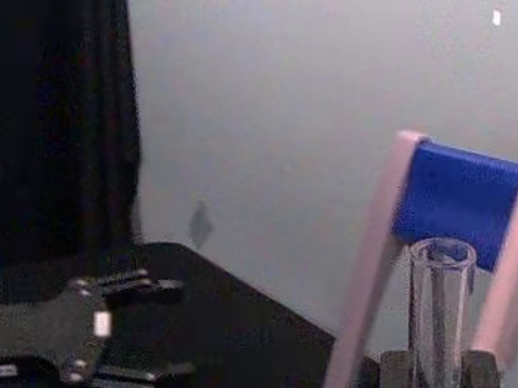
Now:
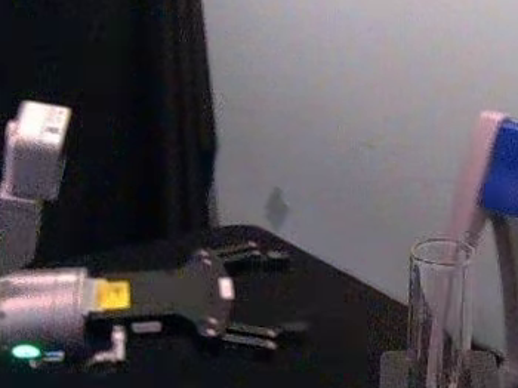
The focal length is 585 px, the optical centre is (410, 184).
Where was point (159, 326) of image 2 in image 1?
[13, 370]
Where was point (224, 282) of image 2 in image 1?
[101, 316]
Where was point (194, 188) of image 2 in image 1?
[115, 203]
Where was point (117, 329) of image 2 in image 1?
out of view
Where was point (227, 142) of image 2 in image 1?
[151, 154]
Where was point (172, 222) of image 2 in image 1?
[90, 239]
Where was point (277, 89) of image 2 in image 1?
[203, 99]
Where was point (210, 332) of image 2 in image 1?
[75, 377]
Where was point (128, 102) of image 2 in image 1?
[42, 109]
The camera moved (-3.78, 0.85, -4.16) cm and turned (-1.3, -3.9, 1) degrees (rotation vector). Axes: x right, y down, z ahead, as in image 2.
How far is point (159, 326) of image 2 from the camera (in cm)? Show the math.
Same point in image 1: (13, 370)
Lens distortion: too large to triangulate
Depth by eye ≈ 41.1 cm
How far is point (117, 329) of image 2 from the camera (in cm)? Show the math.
Same point in image 1: out of view, so can't triangulate
Depth by eye ≈ 39.8 cm
